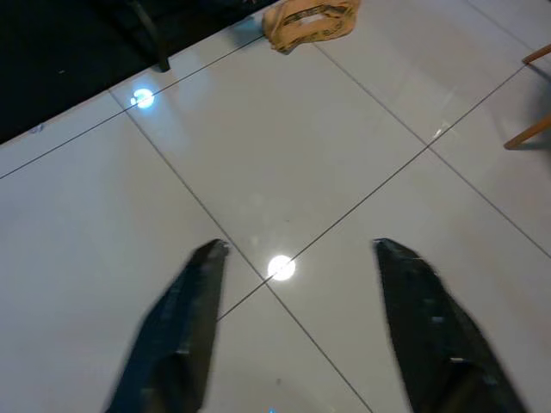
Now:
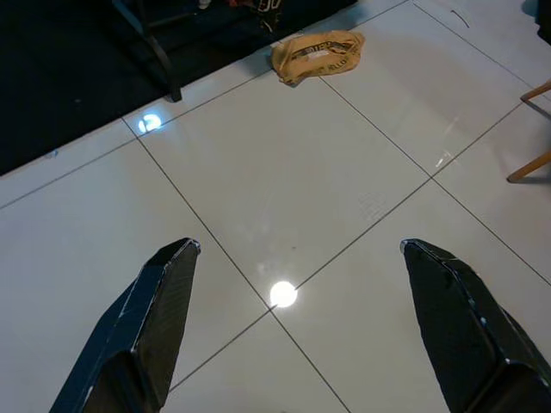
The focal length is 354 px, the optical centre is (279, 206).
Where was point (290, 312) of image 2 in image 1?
[285, 284]
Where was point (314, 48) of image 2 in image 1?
[307, 12]
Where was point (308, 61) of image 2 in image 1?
[301, 26]
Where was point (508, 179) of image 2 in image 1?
[505, 146]
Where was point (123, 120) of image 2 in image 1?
[110, 91]
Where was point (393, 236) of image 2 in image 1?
[385, 207]
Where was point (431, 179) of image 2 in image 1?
[428, 148]
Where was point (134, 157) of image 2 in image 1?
[123, 131]
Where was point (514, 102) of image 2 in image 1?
[515, 67]
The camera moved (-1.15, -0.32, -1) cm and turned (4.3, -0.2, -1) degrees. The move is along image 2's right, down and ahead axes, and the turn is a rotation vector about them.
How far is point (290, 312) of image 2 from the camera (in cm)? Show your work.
Same point in image 1: (285, 284)
Lens distortion: small
Corrected for the turn = (285, 284) rotated by (-4.3, 0.2, 1) degrees = (285, 312)
Disparity in x = 285 - 290 = -5 px, too small to triangulate
Estimated depth: about 77.3 cm
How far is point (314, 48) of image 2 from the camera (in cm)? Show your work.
Same point in image 1: (307, 12)
Lens distortion: small
Corrected for the turn = (307, 12) rotated by (-4.3, 0.2, 1) degrees = (310, 46)
Disparity in x = 310 - 314 = -4 px, too small to triangulate
Estimated depth: about 113.9 cm
